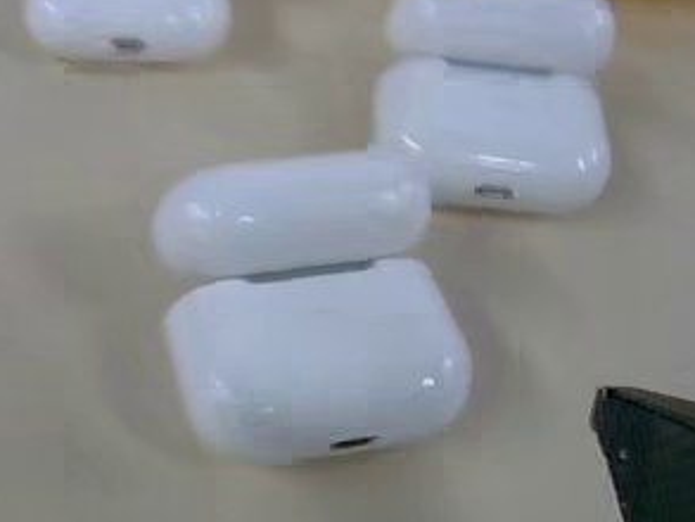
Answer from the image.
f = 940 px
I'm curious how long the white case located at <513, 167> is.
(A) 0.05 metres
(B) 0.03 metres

(A) 0.05 metres

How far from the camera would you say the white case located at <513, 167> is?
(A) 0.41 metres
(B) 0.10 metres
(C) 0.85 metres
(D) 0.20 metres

(D) 0.20 metres

